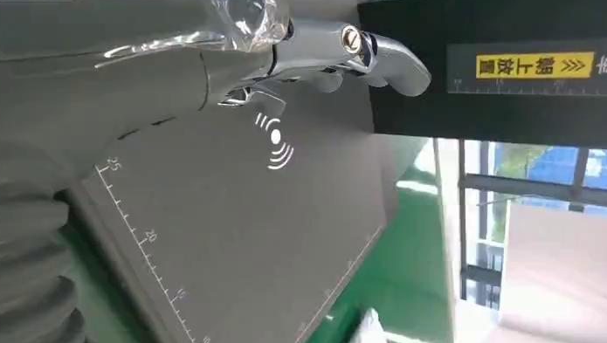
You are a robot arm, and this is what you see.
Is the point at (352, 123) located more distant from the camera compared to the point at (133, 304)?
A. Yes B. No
A.
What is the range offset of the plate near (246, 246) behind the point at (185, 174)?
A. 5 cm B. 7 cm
A.
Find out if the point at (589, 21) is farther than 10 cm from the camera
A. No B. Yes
B.
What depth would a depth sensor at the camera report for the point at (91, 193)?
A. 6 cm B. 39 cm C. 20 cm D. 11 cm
C.
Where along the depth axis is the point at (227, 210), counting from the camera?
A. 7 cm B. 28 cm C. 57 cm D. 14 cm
B.
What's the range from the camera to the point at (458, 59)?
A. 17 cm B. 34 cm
B.
